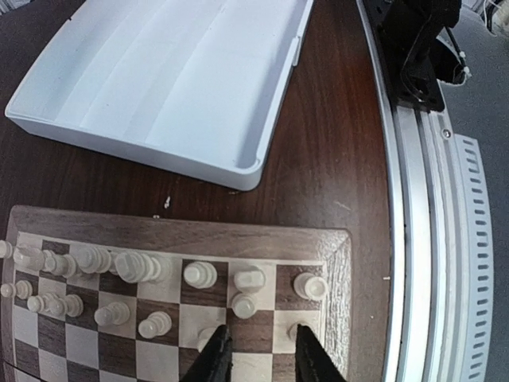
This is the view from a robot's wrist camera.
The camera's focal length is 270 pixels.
1. how far away is the square checkered wooden board @ (239, 235) from the spot at pixel (367, 90)
Reply in plain English.
About 192 mm, straight-line.
2. Distance of the spot at pixel (150, 366) relative to the spot at pixel (329, 96)? Reply in plain English.
Around 266 mm, point to point.
3. Find the depth of the square checkered wooden board @ (239, 235). Reply in plain English.
173 mm.
4. Which object, the spot at pixel (443, 288) or the spot at pixel (102, 341), has more distance to the camera? Reply in plain English.
The spot at pixel (443, 288) lies farther out.
5. How far would I have to move to get from the spot at pixel (102, 341) to the spot at pixel (443, 288) in a straight line? Reply in plain English.
Approximately 277 mm.
6. Distance from the spot at pixel (127, 104) to the spot at pixel (212, 111)? Reply in plain English.
84 mm
7. Estimate the camera's range to the spot at pixel (127, 104). Reply in plain English.
Its depth is about 219 mm.
